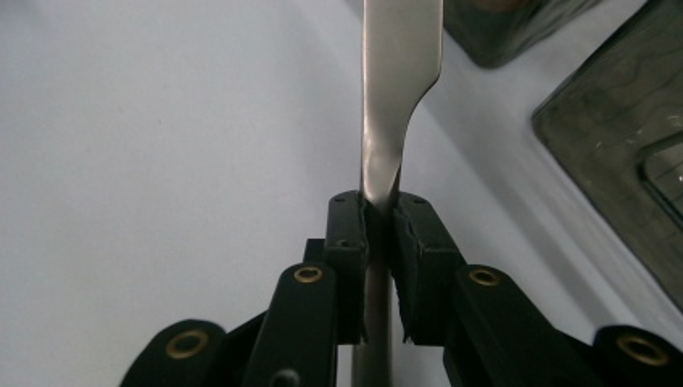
- Depth estimate for the spot at pixel (74, 310), please.
(a) 28.8 centimetres (b) 15.1 centimetres
- (b) 15.1 centimetres
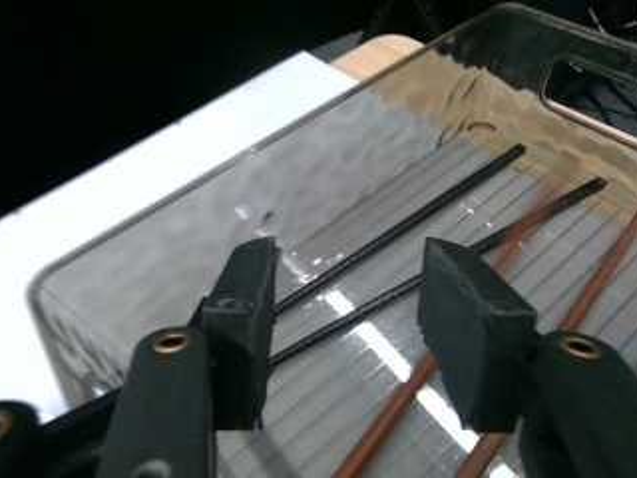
- Depth estimate for the spot at pixel (178, 158), please.
(a) 16.4 centimetres (b) 29.6 centimetres (c) 53.5 centimetres
- (b) 29.6 centimetres
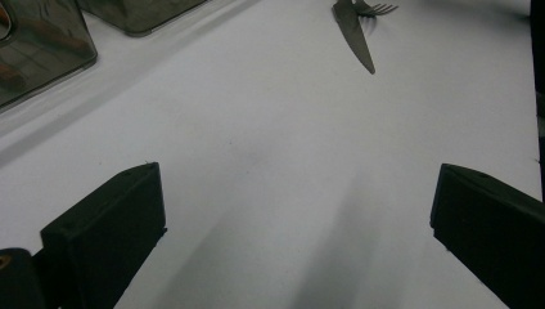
- Depth estimate for the spot at pixel (374, 30), please.
(a) 24.7 centimetres (b) 41.8 centimetres
- (a) 24.7 centimetres
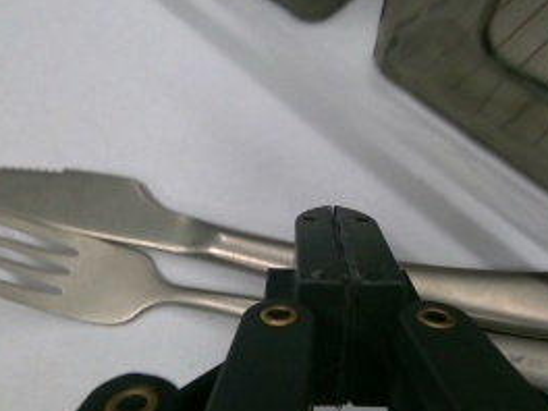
- Depth estimate for the spot at pixel (129, 88), please.
(a) 30.4 centimetres (b) 16.0 centimetres (c) 57.7 centimetres (d) 109.5 centimetres
- (b) 16.0 centimetres
